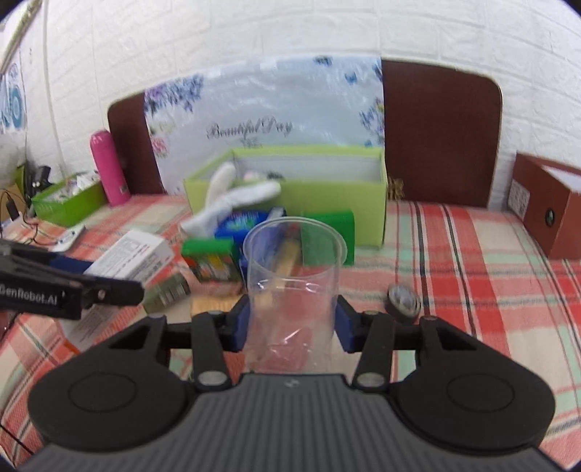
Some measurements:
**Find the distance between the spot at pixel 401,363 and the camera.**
roughly 20.1 centimetres

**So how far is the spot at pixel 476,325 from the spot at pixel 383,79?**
roughly 36.5 centimetres

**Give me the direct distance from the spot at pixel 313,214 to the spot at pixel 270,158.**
roughly 20.9 centimetres

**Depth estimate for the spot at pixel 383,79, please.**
roughly 35.4 centimetres

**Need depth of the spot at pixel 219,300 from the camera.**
roughly 24.9 centimetres

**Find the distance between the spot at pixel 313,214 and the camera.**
roughly 30.7 centimetres

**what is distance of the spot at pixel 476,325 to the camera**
roughly 21.5 centimetres

